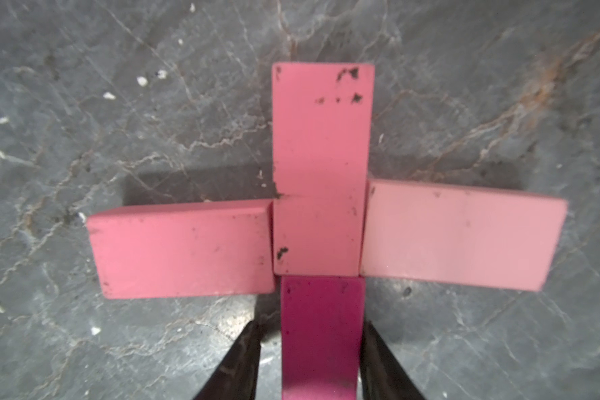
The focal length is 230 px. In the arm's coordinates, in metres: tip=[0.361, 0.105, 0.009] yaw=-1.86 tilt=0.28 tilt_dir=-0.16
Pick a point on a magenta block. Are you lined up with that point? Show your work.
Magenta block: at (321, 334)
Spot straight below the gripper: (313, 332)
Error right in the picture ≈ 0.003 m
Error up in the picture ≈ 0.011 m
Picture right, in the arm's axes = (cos(yaw), sin(yaw)) = (cos(-1.86), sin(-1.86)) = (-0.285, -0.958)
Picture up, in the arm's axes = (-sin(yaw), cos(yaw)) = (0.958, -0.285)
Move = error right × picture right + error up × picture up = 0.003 × (-0.285, -0.958) + 0.011 × (0.958, -0.285) = (0.010, -0.006) m
Target = tip + move = (0.361, 0.105) + (0.010, -0.006) = (0.371, 0.099) m
Length of the move = √(0.010² + (-0.006)²) = 0.012 m
Lined up (within 0.02 m)? 0.012 < 0.02, so yes
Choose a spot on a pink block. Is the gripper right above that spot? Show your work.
Pink block: at (321, 141)
Spot straight below the gripper: (313, 332)
Error right in the picture ≈ 0.002 m
Error up in the picture ≈ 0.071 m
Picture right, in the arm's axes = (cos(yaw), sin(yaw)) = (cos(-1.86), sin(-1.86)) = (-0.285, -0.958)
Picture up, in the arm's axes = (-sin(yaw), cos(yaw)) = (0.958, -0.285)
Move = error right × picture right + error up × picture up = 0.002 × (-0.285, -0.958) + 0.071 × (0.958, -0.285) = (0.067, -0.022) m
Target = tip + move = (0.361, 0.105) + (0.067, -0.022) = (0.428, 0.083) m
Length of the move = √(0.067² + (-0.022)²) = 0.071 m
Lined up (within 0.02 m)? 0.071 ≥ 0.02, so no
